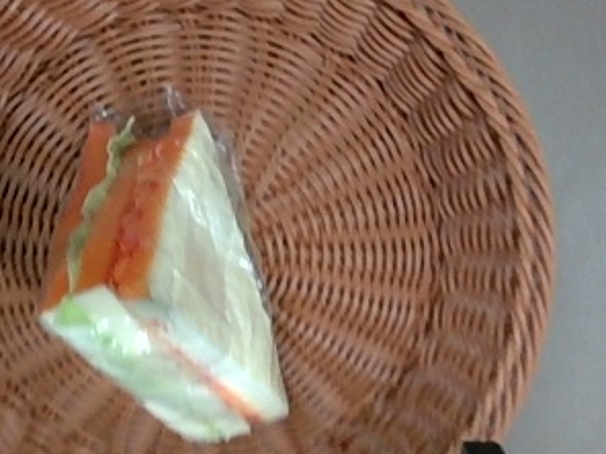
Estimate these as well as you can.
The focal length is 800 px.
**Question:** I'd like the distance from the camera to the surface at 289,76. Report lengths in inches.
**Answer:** 13.8 in

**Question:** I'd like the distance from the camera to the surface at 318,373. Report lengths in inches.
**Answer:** 14.7 in

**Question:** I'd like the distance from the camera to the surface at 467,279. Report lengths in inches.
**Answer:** 14.1 in

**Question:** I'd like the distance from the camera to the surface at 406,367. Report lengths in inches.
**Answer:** 14.8 in

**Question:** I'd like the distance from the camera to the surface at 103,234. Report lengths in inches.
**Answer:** 10.7 in

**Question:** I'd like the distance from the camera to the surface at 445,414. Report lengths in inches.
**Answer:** 13.9 in

